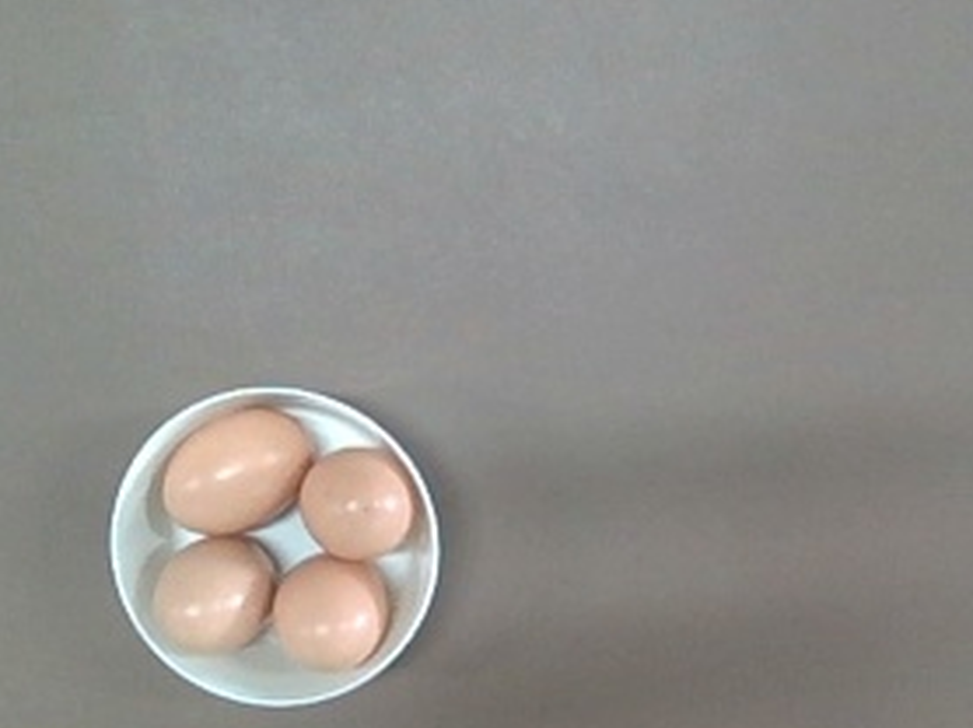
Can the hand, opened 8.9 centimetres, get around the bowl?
Nope
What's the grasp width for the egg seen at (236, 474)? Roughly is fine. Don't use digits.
Six centimetres
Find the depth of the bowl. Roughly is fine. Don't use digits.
Fifty-one centimetres
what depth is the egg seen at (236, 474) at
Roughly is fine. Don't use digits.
Fifty centimetres
